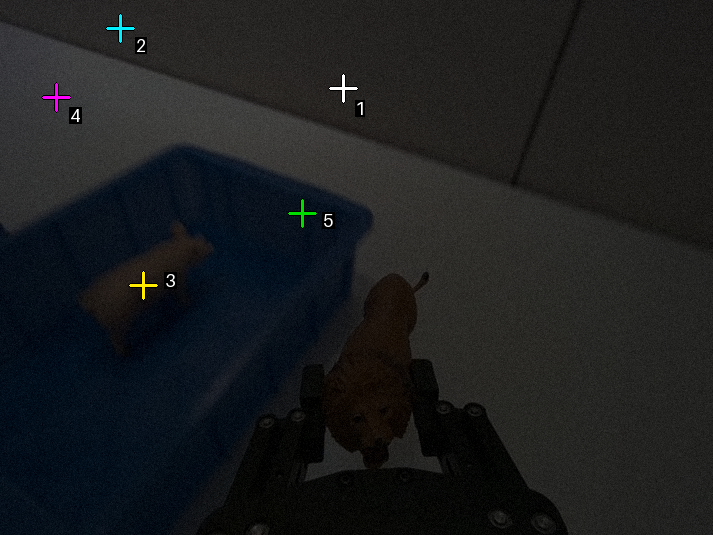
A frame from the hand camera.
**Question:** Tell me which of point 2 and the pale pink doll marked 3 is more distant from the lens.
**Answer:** point 2

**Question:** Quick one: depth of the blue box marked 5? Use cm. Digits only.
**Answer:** 32.5

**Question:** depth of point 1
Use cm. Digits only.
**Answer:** 51.9

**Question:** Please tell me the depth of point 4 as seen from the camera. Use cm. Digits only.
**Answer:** 55.4

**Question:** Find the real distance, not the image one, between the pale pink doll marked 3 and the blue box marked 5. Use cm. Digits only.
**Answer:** 11.9

